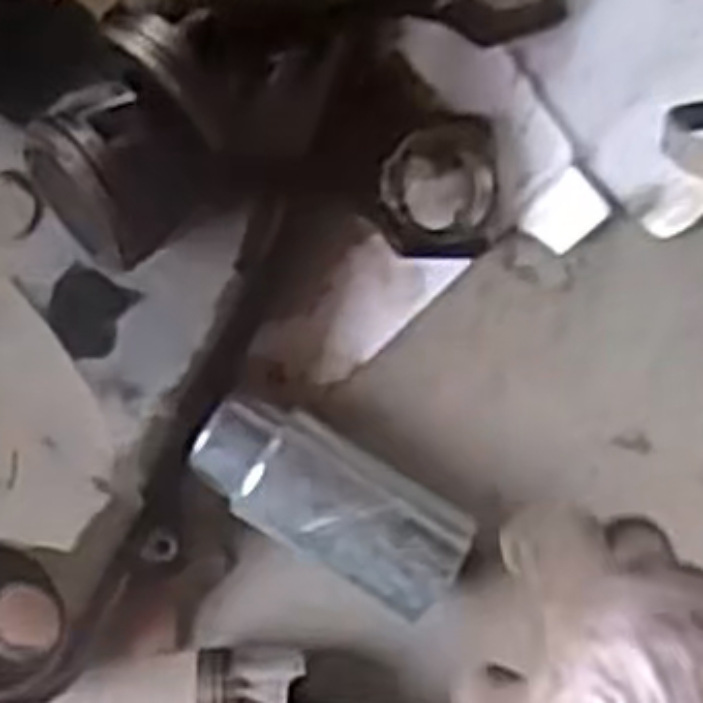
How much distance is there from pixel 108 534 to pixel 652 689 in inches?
12.38

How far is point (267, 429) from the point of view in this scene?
67.3cm

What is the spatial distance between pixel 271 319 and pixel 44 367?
106mm

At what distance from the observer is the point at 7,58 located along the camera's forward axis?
829 mm

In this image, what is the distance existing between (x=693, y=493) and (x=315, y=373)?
0.190 m

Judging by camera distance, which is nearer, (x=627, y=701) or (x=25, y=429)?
(x=627, y=701)

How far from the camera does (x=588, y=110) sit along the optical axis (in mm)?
696

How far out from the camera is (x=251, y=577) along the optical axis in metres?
0.739

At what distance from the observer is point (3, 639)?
740mm

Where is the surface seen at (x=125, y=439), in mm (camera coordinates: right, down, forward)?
(-100, 39, 665)

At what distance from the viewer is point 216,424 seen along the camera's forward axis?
26.47 inches

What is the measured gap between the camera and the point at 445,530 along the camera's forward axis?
68.5 cm

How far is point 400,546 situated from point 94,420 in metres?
0.148

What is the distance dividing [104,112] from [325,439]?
0.193 metres

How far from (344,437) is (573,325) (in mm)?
122

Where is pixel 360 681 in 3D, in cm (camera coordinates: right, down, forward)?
(0.4, 16.1, 73.9)

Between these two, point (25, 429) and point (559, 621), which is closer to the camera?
point (559, 621)

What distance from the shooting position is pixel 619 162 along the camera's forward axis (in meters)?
0.697

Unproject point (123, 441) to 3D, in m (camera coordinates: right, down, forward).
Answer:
(-0.101, 0.040, 0.666)

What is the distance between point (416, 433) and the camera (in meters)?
0.722
